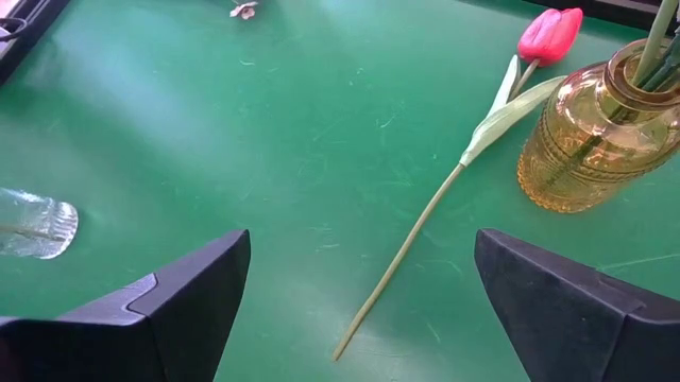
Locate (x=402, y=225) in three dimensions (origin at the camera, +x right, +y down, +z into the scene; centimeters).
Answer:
(5.1, 3.0, 27.9)

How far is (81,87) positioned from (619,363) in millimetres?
579

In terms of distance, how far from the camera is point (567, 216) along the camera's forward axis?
0.810ft

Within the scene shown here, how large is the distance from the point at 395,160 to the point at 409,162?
1.2 cm

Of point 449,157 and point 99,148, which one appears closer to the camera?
point 449,157

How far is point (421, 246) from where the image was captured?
27.0 centimetres

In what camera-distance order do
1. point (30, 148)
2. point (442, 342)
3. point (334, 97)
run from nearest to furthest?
point (442, 342), point (334, 97), point (30, 148)

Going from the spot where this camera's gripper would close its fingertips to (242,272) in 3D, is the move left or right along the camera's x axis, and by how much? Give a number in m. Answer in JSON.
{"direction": "left", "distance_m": 0.038}

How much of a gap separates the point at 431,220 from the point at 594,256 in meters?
0.111

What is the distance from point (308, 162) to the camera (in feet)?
1.053

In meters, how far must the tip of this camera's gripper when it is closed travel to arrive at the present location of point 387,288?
0.171

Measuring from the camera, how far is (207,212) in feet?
1.105

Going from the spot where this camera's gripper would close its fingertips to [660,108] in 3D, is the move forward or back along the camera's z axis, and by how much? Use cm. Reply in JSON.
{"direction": "forward", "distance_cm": 3.6}

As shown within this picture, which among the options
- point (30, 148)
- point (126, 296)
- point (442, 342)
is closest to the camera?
point (126, 296)

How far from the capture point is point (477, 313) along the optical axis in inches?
9.64

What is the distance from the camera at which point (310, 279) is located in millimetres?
287

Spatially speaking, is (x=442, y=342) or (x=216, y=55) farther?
(x=216, y=55)

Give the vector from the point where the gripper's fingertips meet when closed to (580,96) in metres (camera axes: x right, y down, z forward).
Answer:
(0.113, -0.066, 0.066)

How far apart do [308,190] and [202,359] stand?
240mm

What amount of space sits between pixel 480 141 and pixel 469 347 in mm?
149

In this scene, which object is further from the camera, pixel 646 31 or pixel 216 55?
pixel 216 55

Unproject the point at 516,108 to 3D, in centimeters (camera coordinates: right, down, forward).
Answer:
(13.2, -5.9, 25.6)

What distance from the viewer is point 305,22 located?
0.375 metres

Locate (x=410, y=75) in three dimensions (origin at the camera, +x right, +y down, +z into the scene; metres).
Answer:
(0.066, -0.104, 0.318)

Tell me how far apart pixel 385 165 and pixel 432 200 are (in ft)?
0.168

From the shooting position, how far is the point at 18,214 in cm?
34.6

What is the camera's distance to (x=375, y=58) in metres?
0.335
